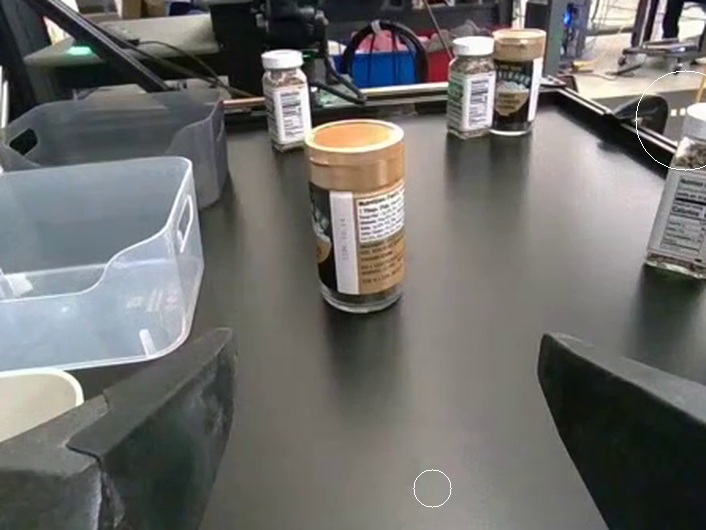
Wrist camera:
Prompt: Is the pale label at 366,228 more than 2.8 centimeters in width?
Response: yes

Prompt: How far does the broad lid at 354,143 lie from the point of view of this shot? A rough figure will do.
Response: 29 centimeters

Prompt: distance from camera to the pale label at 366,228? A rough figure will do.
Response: 31 centimeters

